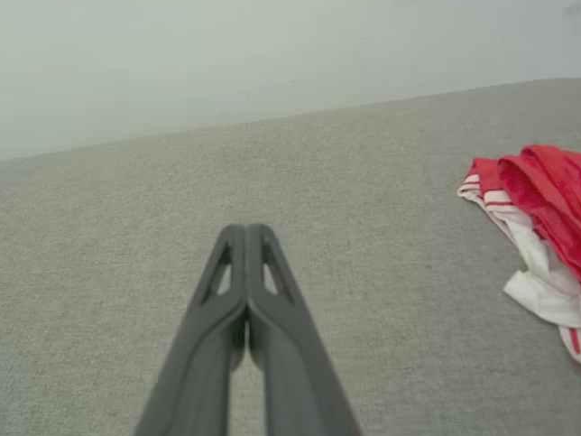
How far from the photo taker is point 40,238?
0.36m

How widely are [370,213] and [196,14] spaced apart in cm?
41.2

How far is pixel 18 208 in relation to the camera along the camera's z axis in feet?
1.33

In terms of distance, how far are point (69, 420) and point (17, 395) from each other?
0.04m

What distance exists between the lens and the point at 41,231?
1.198 ft

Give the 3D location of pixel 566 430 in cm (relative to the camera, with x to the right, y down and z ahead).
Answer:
(12.3, 9.5, 20.8)

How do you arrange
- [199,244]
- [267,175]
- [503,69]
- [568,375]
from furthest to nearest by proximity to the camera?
[503,69], [267,175], [199,244], [568,375]

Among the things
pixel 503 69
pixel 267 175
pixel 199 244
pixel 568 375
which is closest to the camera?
pixel 568 375

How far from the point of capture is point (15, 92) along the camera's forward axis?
642mm

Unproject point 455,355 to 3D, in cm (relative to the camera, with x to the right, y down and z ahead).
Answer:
(8.4, 7.1, 23.8)

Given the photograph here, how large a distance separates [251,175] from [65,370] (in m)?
0.21

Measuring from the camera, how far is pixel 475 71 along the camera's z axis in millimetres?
621

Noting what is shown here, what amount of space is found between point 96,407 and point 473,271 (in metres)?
0.23

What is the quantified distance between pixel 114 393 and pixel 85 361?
0.03m

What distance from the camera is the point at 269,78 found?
2.071 feet

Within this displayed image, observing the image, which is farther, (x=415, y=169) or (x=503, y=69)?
(x=503, y=69)

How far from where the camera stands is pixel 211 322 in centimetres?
7.6

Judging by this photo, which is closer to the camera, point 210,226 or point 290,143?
point 210,226

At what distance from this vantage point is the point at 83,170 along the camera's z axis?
0.46m

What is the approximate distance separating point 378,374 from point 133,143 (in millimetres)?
392

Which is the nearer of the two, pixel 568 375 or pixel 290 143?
pixel 568 375

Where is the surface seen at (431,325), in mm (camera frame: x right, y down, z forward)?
(76, 58, 251)

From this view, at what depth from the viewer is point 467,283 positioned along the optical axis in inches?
10.62
